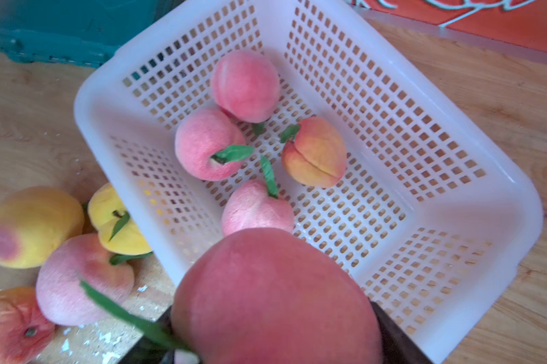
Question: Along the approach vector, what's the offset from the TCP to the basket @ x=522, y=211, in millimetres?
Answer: Around 99 millimetres to go.

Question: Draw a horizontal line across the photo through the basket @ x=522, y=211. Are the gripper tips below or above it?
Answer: In the photo, the gripper tips are below the basket @ x=522, y=211.

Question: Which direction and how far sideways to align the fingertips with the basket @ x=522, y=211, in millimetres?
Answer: For the basket @ x=522, y=211: 202 millimetres to the right.

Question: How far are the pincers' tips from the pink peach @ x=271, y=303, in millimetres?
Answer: The gap is 29 millimetres.

